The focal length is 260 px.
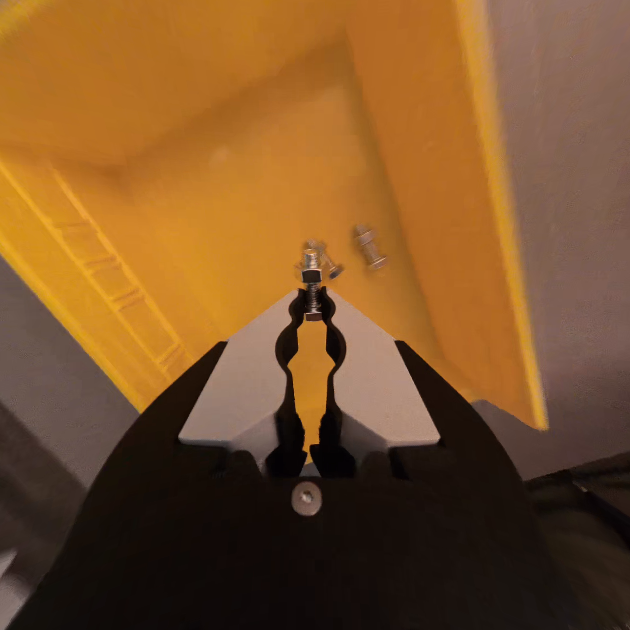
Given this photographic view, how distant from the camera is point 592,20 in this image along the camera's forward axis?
17.2 cm

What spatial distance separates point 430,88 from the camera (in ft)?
0.401

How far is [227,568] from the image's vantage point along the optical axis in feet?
0.138

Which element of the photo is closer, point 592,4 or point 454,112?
point 454,112

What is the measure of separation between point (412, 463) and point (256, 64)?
0.222 meters

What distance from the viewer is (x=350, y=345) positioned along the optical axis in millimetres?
93

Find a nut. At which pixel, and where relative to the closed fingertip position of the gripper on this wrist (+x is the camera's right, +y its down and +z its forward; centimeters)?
[310, 274], offset (-0.2, -0.6, -2.1)

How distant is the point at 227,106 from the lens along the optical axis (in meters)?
0.184

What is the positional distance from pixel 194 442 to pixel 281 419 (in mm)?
21

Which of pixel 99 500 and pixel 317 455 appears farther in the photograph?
pixel 317 455

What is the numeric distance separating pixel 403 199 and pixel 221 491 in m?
0.203

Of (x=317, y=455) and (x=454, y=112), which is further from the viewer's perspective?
(x=317, y=455)

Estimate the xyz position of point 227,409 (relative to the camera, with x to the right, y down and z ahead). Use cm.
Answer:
(-2.4, 2.6, 7.2)

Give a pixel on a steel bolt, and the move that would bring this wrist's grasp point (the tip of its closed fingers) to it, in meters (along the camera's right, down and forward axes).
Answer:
[310,299], offset (-0.002, 0.006, -0.013)

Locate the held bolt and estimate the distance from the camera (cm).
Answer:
(328,263), 22.2 cm

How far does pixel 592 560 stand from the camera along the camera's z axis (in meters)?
0.298

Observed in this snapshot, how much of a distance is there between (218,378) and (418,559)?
0.063 m

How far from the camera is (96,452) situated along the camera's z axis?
11.45 inches

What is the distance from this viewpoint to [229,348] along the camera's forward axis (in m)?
0.093

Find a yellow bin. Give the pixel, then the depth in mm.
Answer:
[210,178], 200 mm

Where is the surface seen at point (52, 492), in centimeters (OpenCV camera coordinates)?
(-130.1, 88.1, 131.2)
